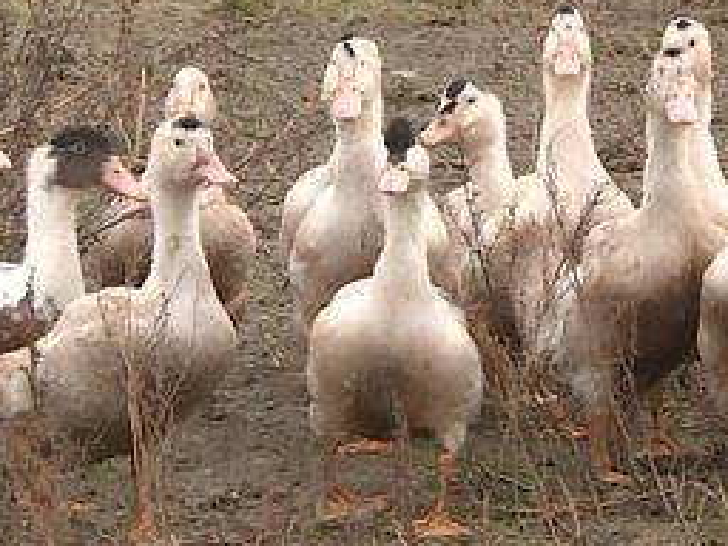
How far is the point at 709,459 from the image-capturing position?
52.4 ft

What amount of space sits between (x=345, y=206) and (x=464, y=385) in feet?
5.90

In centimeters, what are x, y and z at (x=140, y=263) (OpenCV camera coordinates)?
(-53, -2, 1720)

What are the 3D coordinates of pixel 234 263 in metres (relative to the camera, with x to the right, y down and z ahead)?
(-0.31, -0.02, 17.15)

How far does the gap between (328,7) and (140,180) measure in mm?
7174

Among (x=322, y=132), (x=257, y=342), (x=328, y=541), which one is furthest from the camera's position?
(x=322, y=132)

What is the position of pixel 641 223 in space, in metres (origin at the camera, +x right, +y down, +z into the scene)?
(0.62, -0.11, 16.05)

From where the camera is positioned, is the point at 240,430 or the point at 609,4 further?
the point at 609,4

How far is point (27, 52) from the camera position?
19.8 metres

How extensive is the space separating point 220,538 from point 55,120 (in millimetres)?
5315

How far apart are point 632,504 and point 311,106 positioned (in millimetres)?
6487

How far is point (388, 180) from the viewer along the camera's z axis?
15.2 metres

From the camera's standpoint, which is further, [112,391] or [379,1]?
[379,1]

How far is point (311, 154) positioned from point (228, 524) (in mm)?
5786

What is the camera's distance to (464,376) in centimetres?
1503

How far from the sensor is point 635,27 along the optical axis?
23252 millimetres

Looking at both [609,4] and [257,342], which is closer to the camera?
[257,342]

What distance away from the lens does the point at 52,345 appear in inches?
592

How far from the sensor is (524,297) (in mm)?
16231

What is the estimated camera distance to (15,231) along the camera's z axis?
57.6ft

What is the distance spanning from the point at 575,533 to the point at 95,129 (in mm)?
2367

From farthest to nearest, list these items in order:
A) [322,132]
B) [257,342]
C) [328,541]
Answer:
[322,132]
[257,342]
[328,541]

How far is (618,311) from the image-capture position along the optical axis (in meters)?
15.7
